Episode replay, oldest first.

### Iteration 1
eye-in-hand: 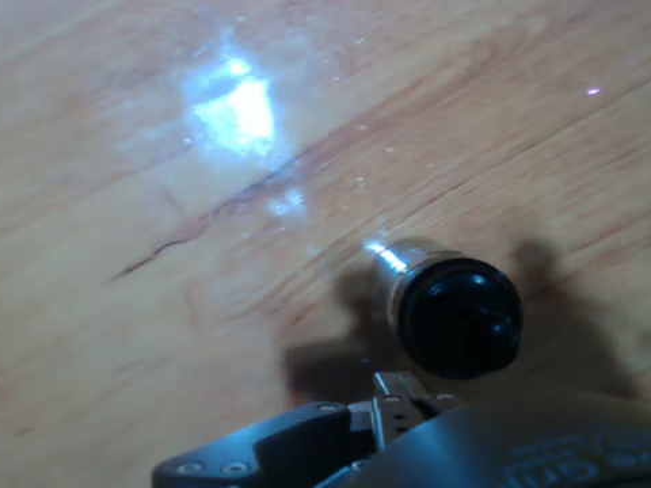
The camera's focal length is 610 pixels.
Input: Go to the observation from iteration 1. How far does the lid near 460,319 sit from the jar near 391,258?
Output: Estimated: 5.0 inches.
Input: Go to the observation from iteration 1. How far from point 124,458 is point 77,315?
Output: Looks like 4.2 inches.

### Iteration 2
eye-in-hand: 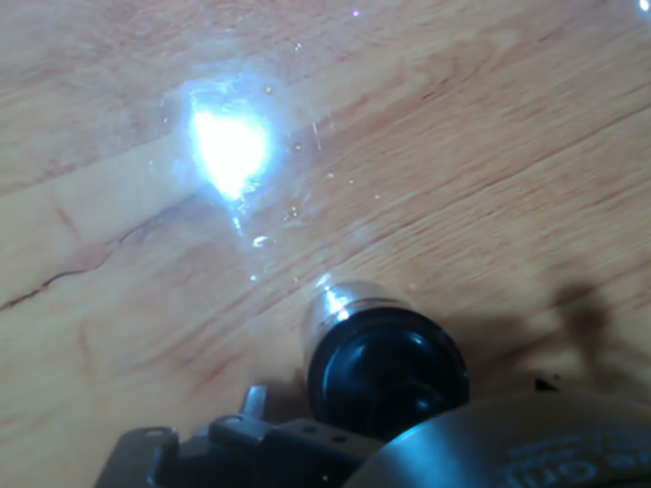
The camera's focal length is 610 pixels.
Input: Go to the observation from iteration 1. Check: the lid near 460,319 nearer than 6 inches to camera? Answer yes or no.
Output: No.
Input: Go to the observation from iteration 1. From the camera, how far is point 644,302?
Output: The depth is 17.5 inches.
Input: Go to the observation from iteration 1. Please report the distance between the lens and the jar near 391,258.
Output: Looks like 16.6 inches.
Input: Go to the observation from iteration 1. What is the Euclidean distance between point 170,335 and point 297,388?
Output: That's roughly 3.8 inches.
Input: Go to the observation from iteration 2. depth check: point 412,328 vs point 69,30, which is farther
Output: Point 69,30 lies farther out.
